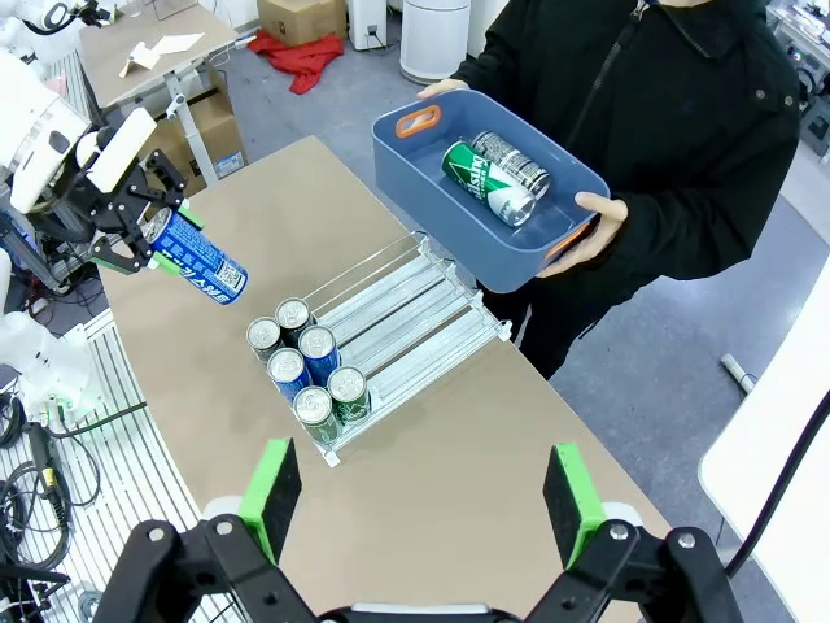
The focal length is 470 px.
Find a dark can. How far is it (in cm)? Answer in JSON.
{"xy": [289, 373], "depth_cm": 62.2}
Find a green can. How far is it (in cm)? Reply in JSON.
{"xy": [476, 174], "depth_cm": 57.7}
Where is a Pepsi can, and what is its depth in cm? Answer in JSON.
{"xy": [205, 265], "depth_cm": 47.9}
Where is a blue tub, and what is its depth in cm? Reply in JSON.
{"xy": [499, 253], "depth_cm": 50.1}
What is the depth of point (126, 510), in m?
0.765
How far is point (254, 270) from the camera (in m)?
0.869
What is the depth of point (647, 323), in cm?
187.8
